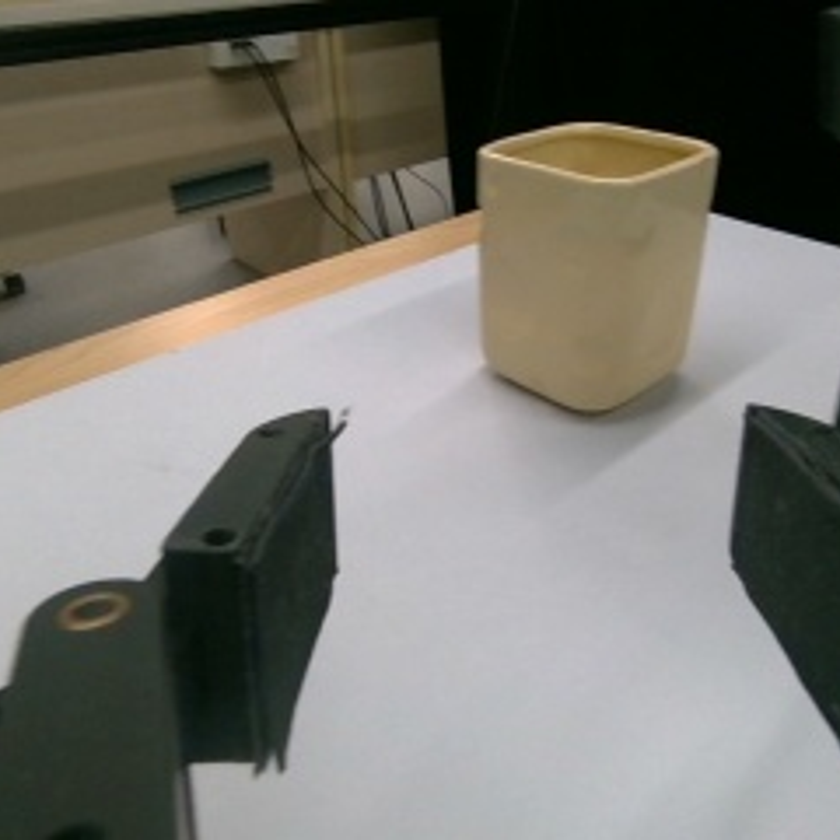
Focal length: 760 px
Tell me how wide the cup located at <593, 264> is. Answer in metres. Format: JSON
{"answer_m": 0.097}
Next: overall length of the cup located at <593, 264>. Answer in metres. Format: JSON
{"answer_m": 0.138}
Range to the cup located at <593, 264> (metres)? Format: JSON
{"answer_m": 0.302}
